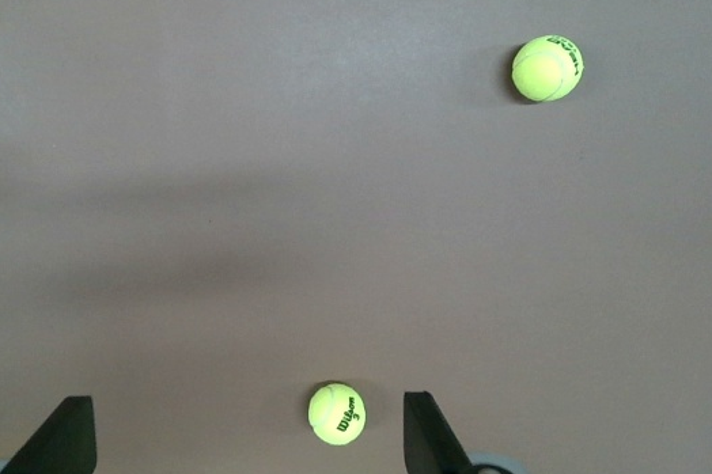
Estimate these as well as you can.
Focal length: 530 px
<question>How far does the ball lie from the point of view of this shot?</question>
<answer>around 60 centimeters</answer>
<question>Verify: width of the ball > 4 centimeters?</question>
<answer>yes</answer>
